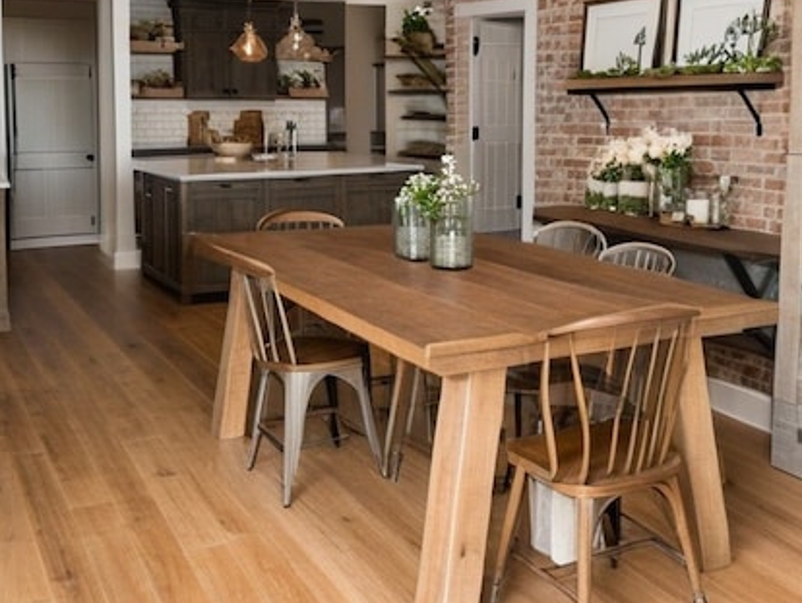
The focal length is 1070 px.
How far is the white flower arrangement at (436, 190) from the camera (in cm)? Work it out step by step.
Opposite edges: (394, 201), (456, 160)
Real span ≈ 26.8 cm
Span in pixels = sqrt((456 - 394)^2 + (201 - 160)^2) = 74 px
Distance from the camera = focal length * real span / span in pixels = 1070 * 26.8 / 74 = 387.5 cm
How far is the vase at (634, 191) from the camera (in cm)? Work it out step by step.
Opposite edges: (634, 167), (634, 215)
Real span ≈ 24.8 cm
Span in pixels = 215 - 167 = 48 px
Distance from the camera = focal length * real span / span in pixels = 1070 * 24.8 / 48 = 552.8 cm
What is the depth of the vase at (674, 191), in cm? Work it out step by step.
Opposite edges: (674, 166), (670, 222)
Real span ≈ 27.0 cm
Span in pixels = sqrt((674 - 670)^2 + (222 - 166)^2) = 56 px
Distance from the camera = focal length * real span / span in pixels = 1070 * 27.0 / 56 = 515.9 cm
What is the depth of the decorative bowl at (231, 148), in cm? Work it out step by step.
Opposite edges: (210, 146), (251, 150)
Real span ≈ 32.6 cm
Span in pixels = sqrt((251 - 210)^2 + (150 - 146)^2) = 41 px
Distance from the camera = focal length * real span / span in pixels = 1070 * 32.6 / 41 = 850.8 cm
